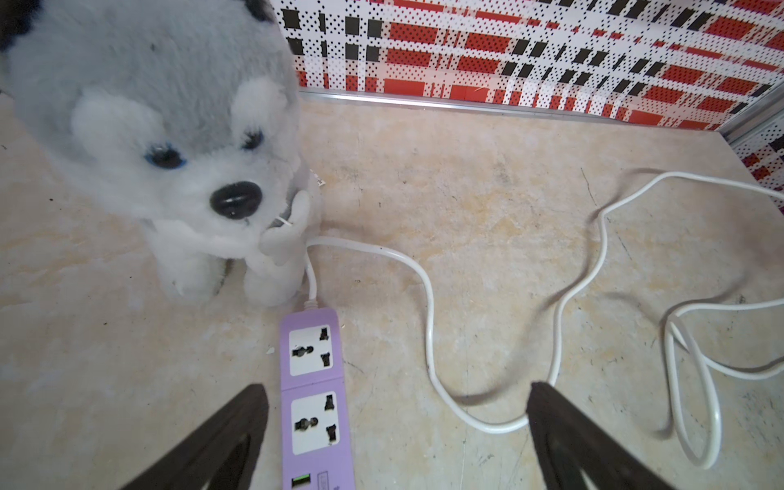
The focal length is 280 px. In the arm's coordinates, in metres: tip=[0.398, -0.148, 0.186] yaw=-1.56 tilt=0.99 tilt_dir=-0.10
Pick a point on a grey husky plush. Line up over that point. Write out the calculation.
Grey husky plush: pixel (151, 89)
Going straight down, the gripper lands at: (363, 403)
Error right in the picture ≈ -0.094 m
Error up in the picture ≈ 0.090 m
Picture right, in the arm's axes = (cos(yaw), sin(yaw)) = (cos(-1.56), sin(-1.56)) = (0.011, -1.000)
Picture up, in the arm's axes = (-sin(yaw), cos(yaw)) = (1.000, 0.011)
Move = error right × picture right + error up × picture up = -0.094 × (0.011, -1.000) + 0.090 × (1.000, 0.011) = (0.089, 0.095) m
Target = tip + move = (0.398, -0.148) + (0.089, 0.095) = (0.487, -0.053) m
Distance to move = √(0.089² + 0.095²) = 0.130 m
Already lined up (within 0.02 m)? 0.130 ≥ 0.02, so no
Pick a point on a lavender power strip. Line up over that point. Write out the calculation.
Lavender power strip: pixel (314, 409)
Going straight down, the gripper lands at: (363, 403)
Error right in the picture ≈ -0.040 m
Error up in the picture ≈ -0.005 m
Picture right, in the arm's axes = (cos(yaw), sin(yaw)) = (cos(-1.56), sin(-1.56)) = (0.011, -1.000)
Picture up, in the arm's axes = (-sin(yaw), cos(yaw)) = (1.000, 0.011)
Move = error right × picture right + error up × picture up = -0.040 × (0.011, -1.000) + (-0.005) × (1.000, 0.011) = (-0.005, 0.040) m
Target = tip + move = (0.398, -0.148) + (-0.005, 0.040) = (0.393, -0.108) m
Distance to move = √((-0.005)² + 0.040²) = 0.040 m
Already lined up (within 0.02 m)? 0.040 ≥ 0.02, so no
